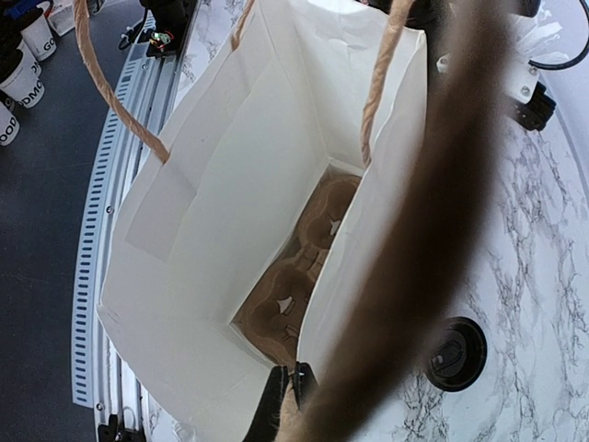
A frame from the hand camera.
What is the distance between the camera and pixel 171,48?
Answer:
Its depth is about 49.2 centimeters.
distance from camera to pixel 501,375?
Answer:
Pixel 501,375 sits about 31.4 centimeters away.
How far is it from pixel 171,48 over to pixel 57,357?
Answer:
Straight line: 54.1 centimeters.
